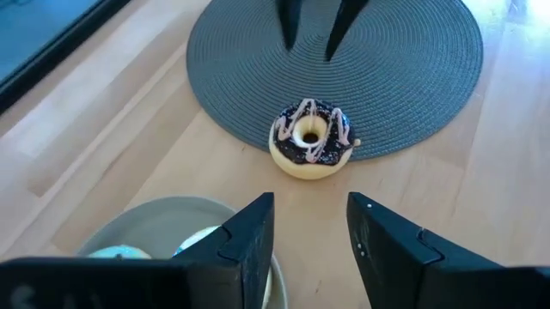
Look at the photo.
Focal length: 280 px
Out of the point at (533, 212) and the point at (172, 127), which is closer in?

the point at (533, 212)

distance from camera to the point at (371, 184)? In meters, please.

0.294 meters

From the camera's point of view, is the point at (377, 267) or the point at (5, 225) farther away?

the point at (5, 225)

